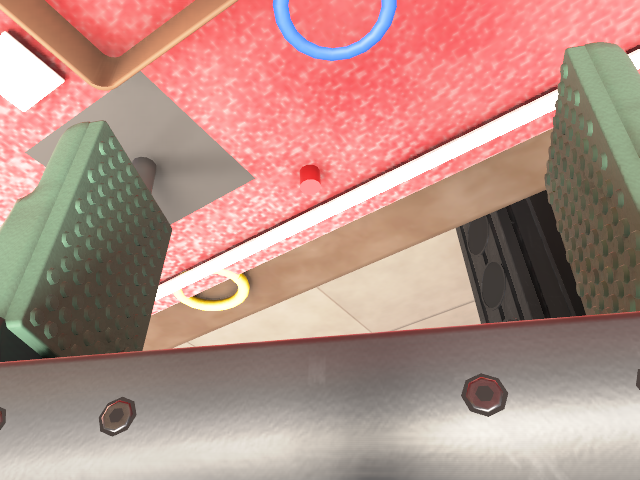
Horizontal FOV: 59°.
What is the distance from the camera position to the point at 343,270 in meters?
0.477

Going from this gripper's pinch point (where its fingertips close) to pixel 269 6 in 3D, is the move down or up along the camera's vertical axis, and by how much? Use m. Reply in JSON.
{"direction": "up", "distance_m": 0.099}

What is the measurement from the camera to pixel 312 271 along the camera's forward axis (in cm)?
47.6

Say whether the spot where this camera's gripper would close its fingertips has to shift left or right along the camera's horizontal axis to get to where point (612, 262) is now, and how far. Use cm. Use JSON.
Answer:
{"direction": "right", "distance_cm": 4.4}

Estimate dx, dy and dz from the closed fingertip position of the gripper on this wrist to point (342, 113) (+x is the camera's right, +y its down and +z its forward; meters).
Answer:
(0.010, -0.057, 0.212)

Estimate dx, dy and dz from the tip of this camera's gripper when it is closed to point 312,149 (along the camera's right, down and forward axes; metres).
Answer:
(-0.008, -0.038, 0.233)

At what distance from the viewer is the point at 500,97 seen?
1.110ft

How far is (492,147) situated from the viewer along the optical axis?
0.368 m

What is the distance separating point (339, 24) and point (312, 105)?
0.053 metres

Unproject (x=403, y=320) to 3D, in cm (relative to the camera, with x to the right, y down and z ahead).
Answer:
(28.8, 27.7, 194.6)

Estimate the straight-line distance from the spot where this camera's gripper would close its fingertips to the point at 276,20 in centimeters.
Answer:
19.1

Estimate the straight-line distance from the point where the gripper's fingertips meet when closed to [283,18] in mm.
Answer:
189

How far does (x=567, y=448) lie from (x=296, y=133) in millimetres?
311

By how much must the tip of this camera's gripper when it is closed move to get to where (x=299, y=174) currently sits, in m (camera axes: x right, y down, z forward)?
(-0.017, -0.024, 0.249)

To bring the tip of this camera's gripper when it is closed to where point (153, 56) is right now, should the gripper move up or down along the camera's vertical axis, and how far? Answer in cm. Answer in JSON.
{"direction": "up", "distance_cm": 7.0}

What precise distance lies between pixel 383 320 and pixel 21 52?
5.674 ft

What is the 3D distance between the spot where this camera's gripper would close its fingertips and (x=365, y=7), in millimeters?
191

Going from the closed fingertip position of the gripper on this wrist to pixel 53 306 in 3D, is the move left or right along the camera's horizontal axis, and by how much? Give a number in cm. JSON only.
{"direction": "left", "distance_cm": 5.0}

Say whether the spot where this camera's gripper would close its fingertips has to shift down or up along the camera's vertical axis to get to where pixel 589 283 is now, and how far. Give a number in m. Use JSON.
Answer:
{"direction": "down", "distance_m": 0.028}

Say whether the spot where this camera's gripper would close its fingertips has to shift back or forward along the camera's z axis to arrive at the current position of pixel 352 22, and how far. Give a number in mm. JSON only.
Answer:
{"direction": "forward", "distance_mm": 167}
